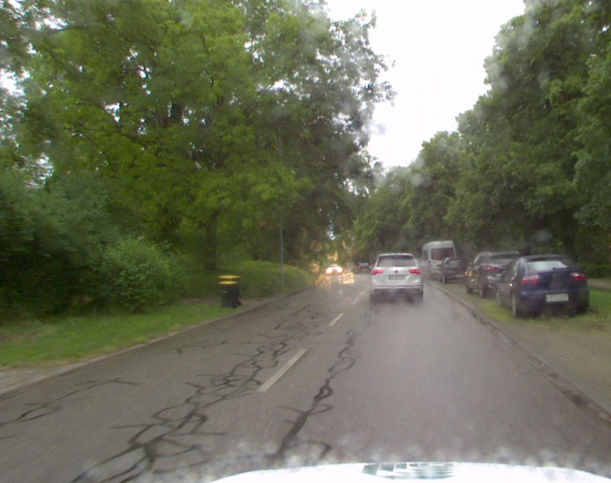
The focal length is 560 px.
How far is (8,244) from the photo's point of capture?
43.1ft

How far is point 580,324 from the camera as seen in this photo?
10.2 meters

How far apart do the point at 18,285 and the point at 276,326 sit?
5874 millimetres

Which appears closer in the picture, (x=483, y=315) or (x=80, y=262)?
(x=483, y=315)

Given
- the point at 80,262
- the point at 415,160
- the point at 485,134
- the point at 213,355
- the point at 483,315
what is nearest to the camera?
the point at 213,355

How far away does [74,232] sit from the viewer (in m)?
14.1

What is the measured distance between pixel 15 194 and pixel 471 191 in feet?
81.7

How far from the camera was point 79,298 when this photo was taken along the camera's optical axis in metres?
17.5

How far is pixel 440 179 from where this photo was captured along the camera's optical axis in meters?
58.5

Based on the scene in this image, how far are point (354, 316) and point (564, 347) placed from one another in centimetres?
636

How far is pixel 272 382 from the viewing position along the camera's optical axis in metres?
6.89

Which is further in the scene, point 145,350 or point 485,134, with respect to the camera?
point 485,134

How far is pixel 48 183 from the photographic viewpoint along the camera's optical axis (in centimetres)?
1693

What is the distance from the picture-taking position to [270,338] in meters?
10.9

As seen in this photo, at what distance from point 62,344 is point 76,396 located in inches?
144

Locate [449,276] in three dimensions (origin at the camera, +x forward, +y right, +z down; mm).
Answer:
(30303, 8299, 1951)

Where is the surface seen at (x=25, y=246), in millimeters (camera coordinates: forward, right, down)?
(13335, -5828, 127)

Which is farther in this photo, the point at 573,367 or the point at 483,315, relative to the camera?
the point at 483,315

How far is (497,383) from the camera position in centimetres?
621

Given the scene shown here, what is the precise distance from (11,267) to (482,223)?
2027cm

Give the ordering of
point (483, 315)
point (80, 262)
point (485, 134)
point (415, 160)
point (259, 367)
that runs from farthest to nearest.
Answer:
point (415, 160) > point (485, 134) > point (80, 262) > point (483, 315) > point (259, 367)

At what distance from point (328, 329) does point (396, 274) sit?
644cm

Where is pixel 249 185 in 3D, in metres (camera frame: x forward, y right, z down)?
(23.02, -1.95, -2.18)
